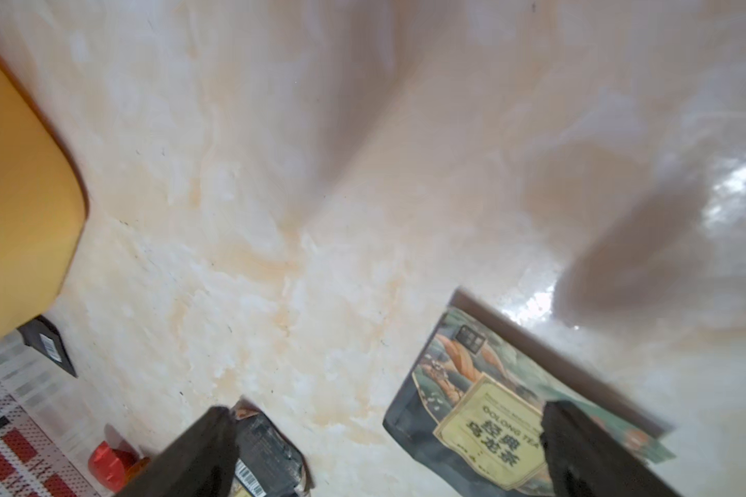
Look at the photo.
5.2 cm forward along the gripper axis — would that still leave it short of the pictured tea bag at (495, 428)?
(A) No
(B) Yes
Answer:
A
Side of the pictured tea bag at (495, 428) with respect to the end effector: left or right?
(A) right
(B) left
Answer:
A
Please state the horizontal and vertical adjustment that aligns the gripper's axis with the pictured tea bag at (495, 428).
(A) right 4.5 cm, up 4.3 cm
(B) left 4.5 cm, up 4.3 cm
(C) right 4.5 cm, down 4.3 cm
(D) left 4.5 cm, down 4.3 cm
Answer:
C
